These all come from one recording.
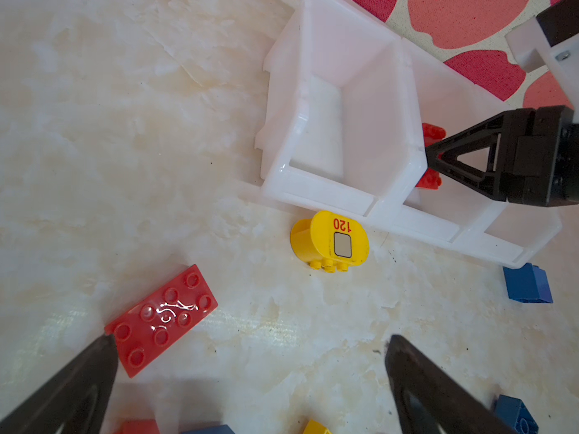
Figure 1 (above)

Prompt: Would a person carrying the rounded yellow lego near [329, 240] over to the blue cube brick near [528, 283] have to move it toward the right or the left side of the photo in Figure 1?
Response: Right

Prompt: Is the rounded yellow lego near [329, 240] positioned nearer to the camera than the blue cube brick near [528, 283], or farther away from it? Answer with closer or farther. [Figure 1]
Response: Closer

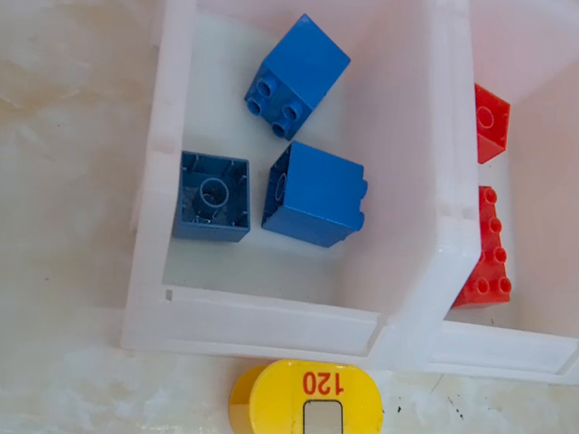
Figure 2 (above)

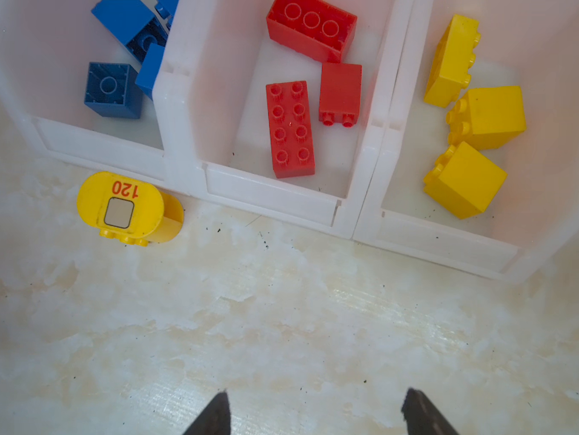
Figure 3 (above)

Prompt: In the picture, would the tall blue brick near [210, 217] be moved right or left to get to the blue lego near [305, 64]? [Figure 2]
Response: Right

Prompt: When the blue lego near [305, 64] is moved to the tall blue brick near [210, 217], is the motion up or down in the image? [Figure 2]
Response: Down

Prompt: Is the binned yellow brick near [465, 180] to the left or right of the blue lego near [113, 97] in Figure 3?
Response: Right

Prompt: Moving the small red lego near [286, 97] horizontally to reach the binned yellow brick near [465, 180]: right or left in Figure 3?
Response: Right

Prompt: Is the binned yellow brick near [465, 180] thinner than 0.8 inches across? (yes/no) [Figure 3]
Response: No

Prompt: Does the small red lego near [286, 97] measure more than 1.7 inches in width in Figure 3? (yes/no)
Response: No

